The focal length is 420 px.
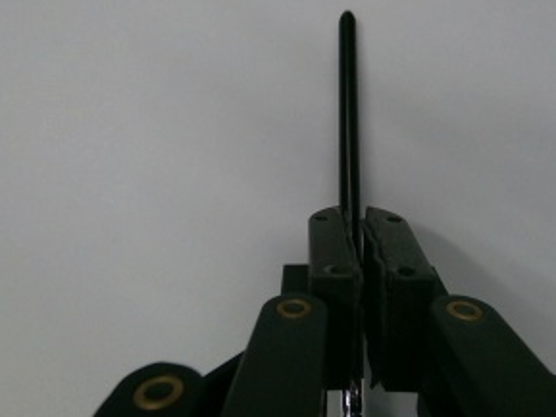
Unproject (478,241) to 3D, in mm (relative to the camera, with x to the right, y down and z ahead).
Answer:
(55, 9, 111)

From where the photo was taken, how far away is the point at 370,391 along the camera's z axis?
0.089 meters

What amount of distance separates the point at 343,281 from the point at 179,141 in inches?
3.47

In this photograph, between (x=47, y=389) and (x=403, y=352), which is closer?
(x=403, y=352)

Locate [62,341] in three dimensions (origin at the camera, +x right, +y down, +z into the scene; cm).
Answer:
(-6.2, 3.9, 12.6)

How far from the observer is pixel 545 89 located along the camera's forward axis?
0.120m

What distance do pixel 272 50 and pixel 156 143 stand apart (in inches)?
1.96

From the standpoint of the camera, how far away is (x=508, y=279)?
4.19 inches

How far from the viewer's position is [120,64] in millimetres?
154

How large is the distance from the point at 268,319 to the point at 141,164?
0.304 feet

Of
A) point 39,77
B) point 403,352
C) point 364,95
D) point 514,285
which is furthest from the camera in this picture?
point 39,77

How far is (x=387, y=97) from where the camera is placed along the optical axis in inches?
5.10

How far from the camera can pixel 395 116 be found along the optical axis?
0.417ft

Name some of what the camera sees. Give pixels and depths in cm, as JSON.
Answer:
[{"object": "thin black rod", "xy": [347, 114], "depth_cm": 12.8}]

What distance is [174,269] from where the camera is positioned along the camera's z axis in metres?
0.126

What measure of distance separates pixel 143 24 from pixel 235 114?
0.181ft

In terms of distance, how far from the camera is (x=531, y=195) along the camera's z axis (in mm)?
112

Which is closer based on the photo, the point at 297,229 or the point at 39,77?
the point at 297,229
